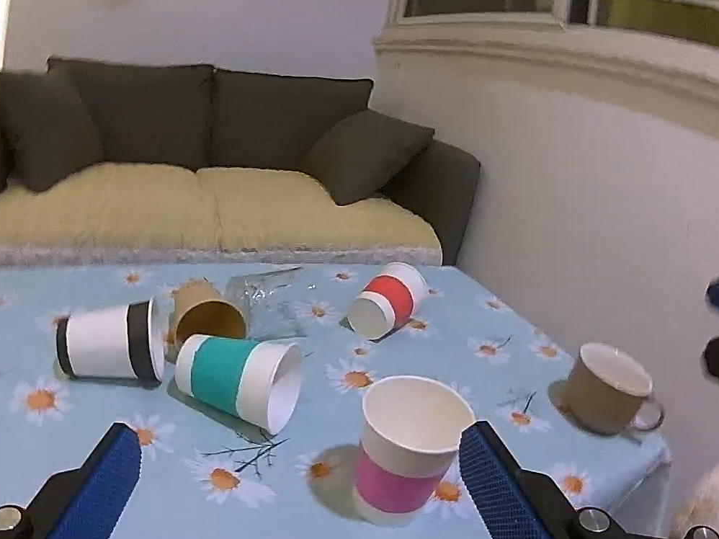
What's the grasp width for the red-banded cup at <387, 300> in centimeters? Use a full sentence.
A grasp on the red-banded cup at <387, 300> requires a jaw opening of about 6.6 cm.
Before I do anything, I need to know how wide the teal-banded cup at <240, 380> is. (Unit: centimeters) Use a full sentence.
The teal-banded cup at <240, 380> is roughly 6.3 cm across.
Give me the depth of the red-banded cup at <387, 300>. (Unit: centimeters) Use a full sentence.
The red-banded cup at <387, 300> is at a depth of 50.2 cm.
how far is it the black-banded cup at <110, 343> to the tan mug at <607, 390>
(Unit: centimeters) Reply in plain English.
Straight-line distance, the black-banded cup at <110, 343> to the tan mug: 48.1 cm.
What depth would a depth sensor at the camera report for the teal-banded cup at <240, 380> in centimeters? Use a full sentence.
The camera is separated from the teal-banded cup at <240, 380> by 33.4 cm.
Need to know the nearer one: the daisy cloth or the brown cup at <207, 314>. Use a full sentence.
The daisy cloth and the brown cup at <207, 314> differ in depth, and the closer of them is the daisy cloth.
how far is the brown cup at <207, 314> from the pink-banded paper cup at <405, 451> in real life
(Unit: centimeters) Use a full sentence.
The pink-banded paper cup at <405, 451> and the brown cup at <207, 314> sit about 23.9 cm from each other.
